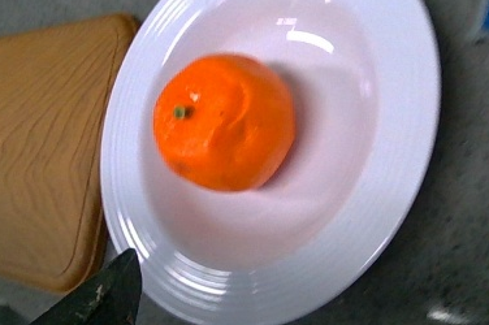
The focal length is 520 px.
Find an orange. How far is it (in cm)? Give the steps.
Pixel: (225, 126)
Edges: (162, 90), (287, 152)
Size in pixels = √((287 - 162)² + (152 - 90)²) = 140 px
Actual size ≈ 7.2 cm
Distance = focal length × actual size / size in pixels = 520 × 7.2 / 140 = 26.7 cm
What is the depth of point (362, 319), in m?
0.250
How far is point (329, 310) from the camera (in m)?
0.260
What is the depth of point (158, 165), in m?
0.312
